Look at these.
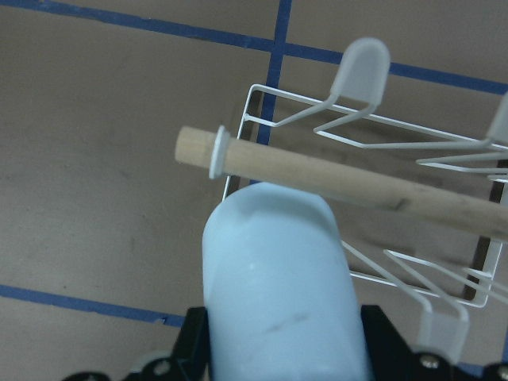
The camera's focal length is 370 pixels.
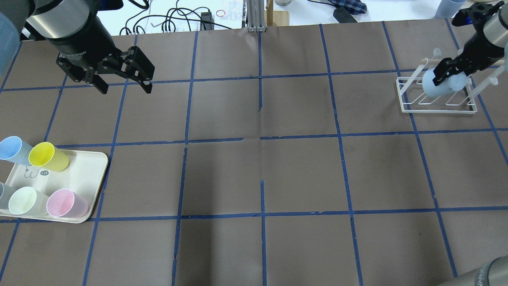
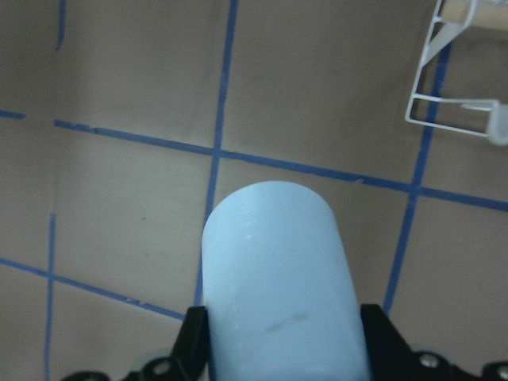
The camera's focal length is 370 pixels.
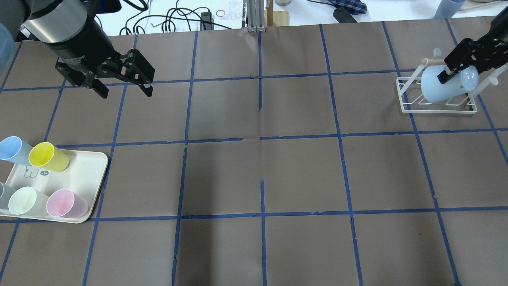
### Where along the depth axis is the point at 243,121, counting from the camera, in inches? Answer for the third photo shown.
17.8 inches

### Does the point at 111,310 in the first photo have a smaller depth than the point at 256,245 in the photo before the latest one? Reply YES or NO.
NO

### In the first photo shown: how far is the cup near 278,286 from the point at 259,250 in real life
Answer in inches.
0.7 inches

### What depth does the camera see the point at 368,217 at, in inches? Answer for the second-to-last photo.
17.0 inches

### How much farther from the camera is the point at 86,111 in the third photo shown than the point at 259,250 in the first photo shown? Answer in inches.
14.2 inches

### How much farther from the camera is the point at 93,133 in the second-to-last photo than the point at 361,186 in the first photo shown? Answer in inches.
15.0 inches

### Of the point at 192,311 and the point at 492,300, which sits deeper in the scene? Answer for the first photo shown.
The point at 492,300

